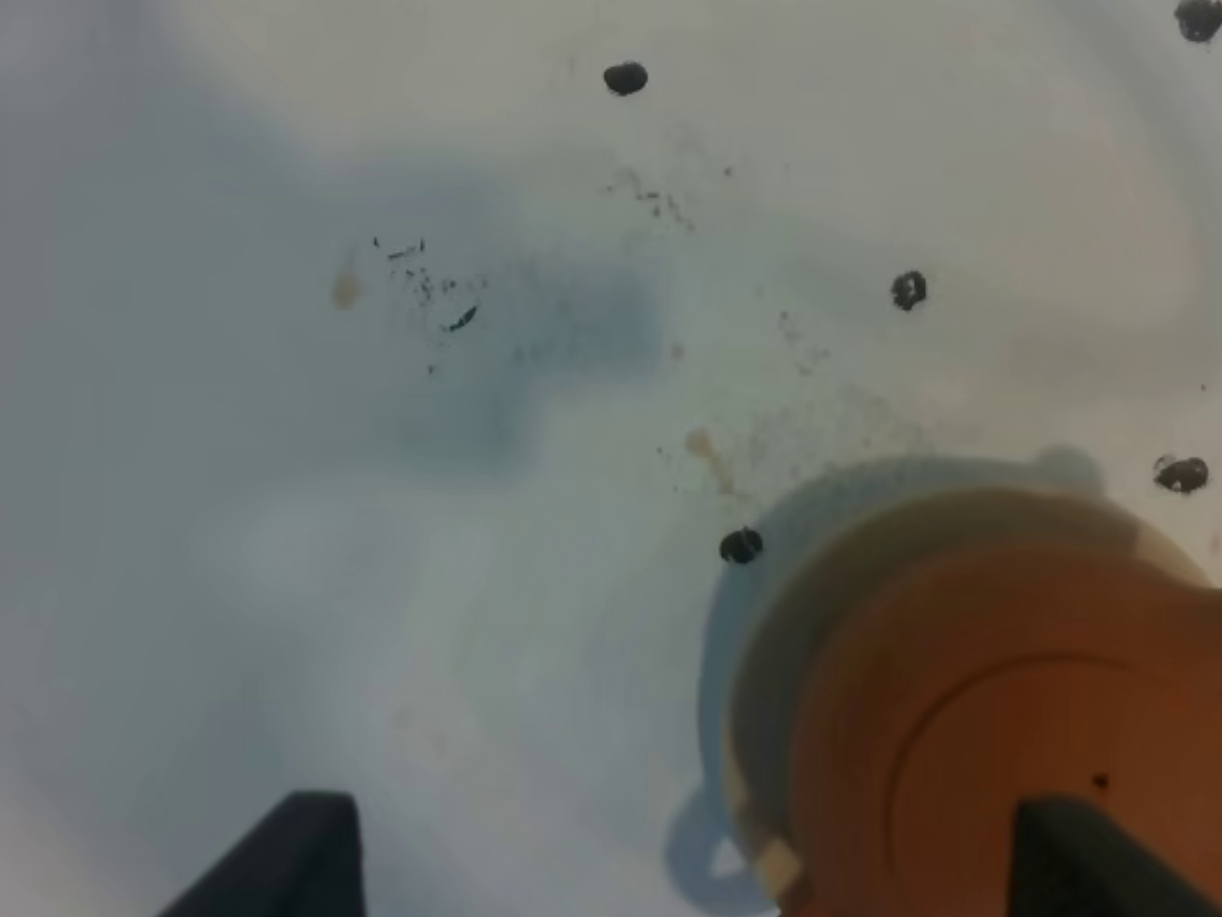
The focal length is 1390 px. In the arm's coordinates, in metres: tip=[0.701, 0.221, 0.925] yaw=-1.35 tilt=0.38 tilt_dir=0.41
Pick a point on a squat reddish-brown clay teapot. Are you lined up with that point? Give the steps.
Squat reddish-brown clay teapot: at (1007, 672)
Spot straight below the gripper: (737, 624)
Gap right in the image ~ 0.046 m
Gap up in the image ~ -0.001 m
Image right, in the arm's axes = (cos(yaw), sin(yaw)) = (cos(-1.35), sin(-1.35)) = (0.219, -0.976)
Image up, in the arm's axes = (-sin(yaw), cos(yaw)) = (0.976, 0.219)
Move = gap right * image right + gap up * image up = 0.046 * (0.219, -0.976) + (-0.001) * (0.976, 0.219) = (0.009, -0.045) m
Target = tip + move = (0.701, 0.221) + (0.009, -0.045) = (0.710, 0.176) m
Distance to move = sqrt(0.009**2 + (-0.045)**2) = 0.046 m
Lined up (within 0.02 m)? 0.046 >= 0.02, so no
